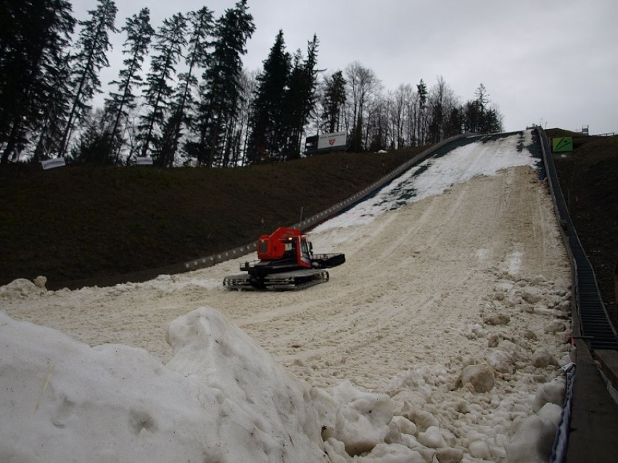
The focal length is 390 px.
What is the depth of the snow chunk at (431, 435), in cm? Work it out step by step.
Opposite edges: (417, 439), (444, 440)
Physical size: about 23.0 cm
Size in the image = sqrt((444 - 417)^2 + (440 - 439)^2) = 27 px
Distance = focal length * physical size / size in the image = 390 * 23.0 / 27 = 332.2 cm
